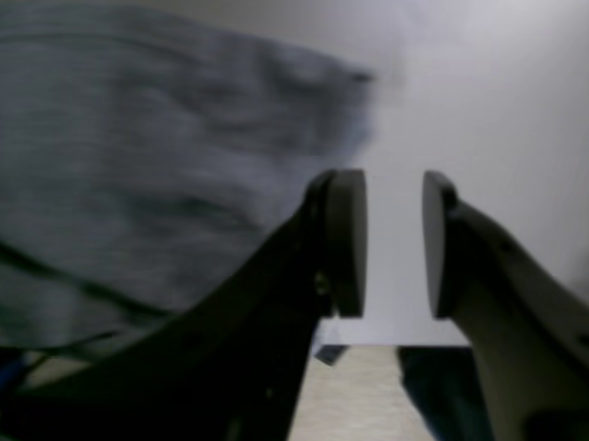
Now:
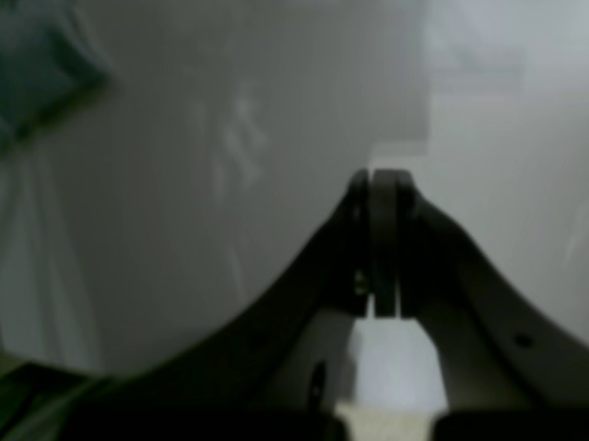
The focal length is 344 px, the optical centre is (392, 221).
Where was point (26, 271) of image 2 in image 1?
out of view
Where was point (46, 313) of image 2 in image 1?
out of view
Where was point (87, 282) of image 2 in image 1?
out of view
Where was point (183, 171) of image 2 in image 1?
out of view
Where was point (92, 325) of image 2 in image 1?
out of view
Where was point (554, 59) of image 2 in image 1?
out of view
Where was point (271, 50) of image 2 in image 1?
out of view
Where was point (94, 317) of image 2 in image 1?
out of view
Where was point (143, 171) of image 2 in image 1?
out of view
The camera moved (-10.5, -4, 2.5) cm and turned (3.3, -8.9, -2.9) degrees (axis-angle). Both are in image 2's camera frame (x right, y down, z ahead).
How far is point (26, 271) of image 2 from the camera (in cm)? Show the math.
Same point in image 1: out of view, so can't triangulate
Depth by eye ≈ 18.1 cm
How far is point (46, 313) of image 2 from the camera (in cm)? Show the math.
Same point in image 1: out of view, so can't triangulate
Depth by eye ≈ 18.4 cm
